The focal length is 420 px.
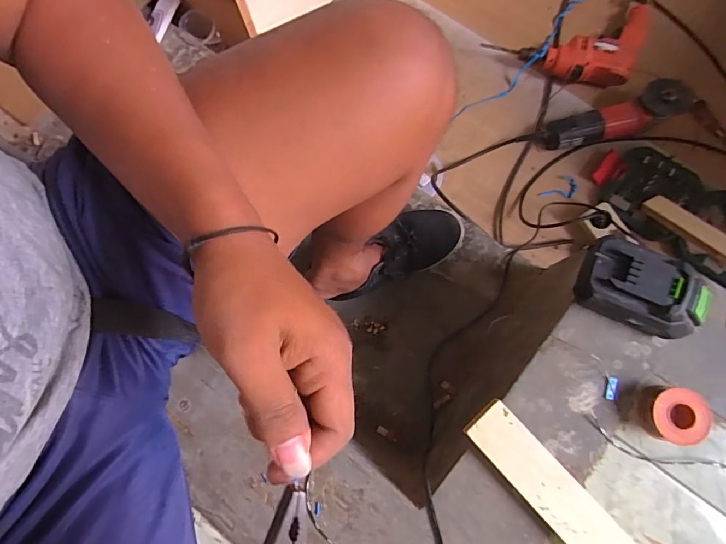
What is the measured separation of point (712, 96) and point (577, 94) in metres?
0.275

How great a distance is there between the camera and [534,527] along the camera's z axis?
0.438m

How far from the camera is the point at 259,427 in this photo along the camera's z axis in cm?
18.6

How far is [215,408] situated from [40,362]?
9.29 inches

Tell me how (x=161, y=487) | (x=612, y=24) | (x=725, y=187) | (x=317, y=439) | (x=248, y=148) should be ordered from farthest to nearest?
(x=612, y=24)
(x=725, y=187)
(x=161, y=487)
(x=248, y=148)
(x=317, y=439)

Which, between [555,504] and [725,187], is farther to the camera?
[725,187]

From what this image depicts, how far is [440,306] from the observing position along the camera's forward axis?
2.353 ft

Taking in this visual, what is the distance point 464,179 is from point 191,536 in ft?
2.534

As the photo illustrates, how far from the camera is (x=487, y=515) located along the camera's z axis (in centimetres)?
43.9

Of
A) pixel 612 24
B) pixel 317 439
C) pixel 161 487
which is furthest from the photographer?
pixel 612 24

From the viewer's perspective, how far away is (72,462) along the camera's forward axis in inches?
12.38

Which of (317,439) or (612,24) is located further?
(612,24)

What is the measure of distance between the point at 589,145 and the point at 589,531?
2.530ft

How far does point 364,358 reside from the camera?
705 mm

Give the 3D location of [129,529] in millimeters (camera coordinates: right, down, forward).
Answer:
(-186, 205, 338)

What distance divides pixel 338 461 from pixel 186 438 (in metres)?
0.168

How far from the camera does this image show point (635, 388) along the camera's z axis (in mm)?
467

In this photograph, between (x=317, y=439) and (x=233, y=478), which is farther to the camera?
(x=233, y=478)

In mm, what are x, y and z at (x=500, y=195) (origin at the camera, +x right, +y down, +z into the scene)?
(289, -160, 892)

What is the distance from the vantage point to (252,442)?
460mm

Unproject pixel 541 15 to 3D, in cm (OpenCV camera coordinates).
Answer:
(43.1, -62.1, 102.5)

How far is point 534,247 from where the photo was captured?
867 millimetres

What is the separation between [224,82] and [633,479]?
53.9 cm
